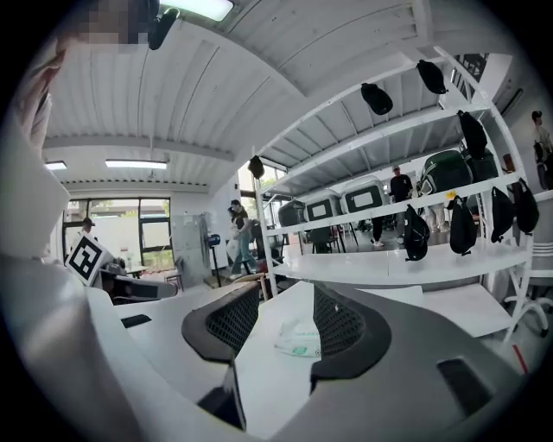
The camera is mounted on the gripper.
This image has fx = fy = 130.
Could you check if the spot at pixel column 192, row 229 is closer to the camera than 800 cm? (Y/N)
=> Y
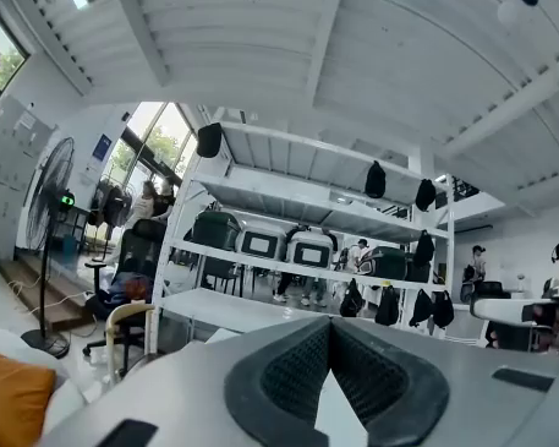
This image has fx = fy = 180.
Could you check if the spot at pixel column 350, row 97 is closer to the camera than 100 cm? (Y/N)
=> N
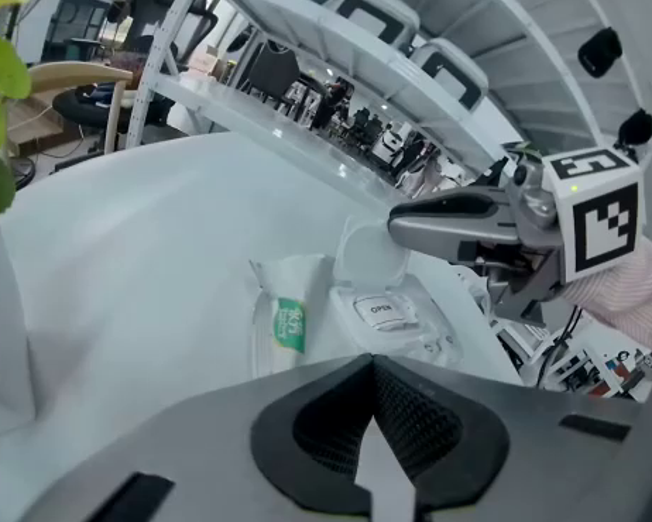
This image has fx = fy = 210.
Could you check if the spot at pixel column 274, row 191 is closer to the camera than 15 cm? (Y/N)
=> N
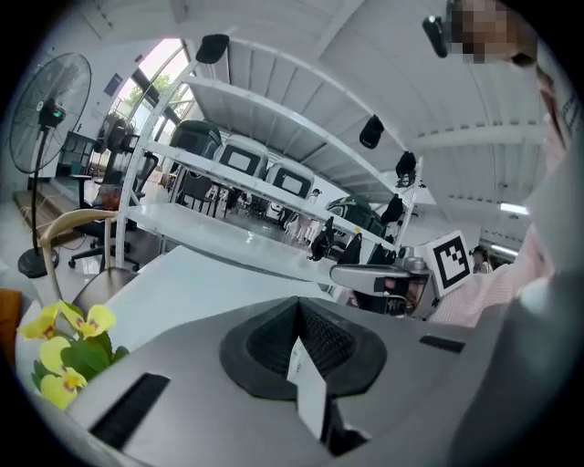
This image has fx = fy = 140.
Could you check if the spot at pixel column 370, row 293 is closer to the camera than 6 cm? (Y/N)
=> N
